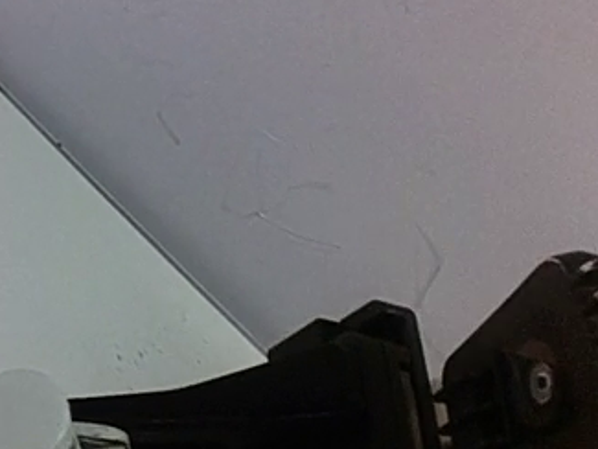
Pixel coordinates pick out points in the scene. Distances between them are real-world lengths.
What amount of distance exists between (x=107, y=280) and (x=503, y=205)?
1.336 ft

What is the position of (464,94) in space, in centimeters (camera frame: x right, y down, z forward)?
(15.9, -11.9, 57.2)

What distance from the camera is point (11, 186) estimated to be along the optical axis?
2.039 ft

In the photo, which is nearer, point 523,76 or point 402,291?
point 523,76

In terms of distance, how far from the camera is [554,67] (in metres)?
0.534

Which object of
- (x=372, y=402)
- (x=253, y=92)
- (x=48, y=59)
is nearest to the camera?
(x=372, y=402)

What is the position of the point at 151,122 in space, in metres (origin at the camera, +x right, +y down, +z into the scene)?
(-0.166, -0.116, 0.690)

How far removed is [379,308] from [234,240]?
0.540 metres

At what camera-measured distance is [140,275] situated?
66.5 cm

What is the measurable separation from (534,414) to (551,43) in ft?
1.673

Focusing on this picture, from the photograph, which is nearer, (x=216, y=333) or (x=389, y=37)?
(x=389, y=37)

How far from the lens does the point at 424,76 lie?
1.898 ft

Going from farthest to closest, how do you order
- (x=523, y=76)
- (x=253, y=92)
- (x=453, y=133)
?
1. (x=253, y=92)
2. (x=453, y=133)
3. (x=523, y=76)

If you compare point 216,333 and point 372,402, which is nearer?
point 372,402

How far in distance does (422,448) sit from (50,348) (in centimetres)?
45.9

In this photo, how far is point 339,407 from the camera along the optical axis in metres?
0.147

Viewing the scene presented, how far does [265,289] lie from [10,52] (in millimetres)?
443

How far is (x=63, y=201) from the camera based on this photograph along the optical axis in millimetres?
660

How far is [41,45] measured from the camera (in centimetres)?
70.2

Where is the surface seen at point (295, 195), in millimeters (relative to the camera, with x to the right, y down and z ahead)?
(-4, -30, 665)

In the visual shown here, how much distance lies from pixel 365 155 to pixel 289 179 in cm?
8.7

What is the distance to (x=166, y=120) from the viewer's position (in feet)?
2.239

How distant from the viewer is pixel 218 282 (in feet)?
2.368
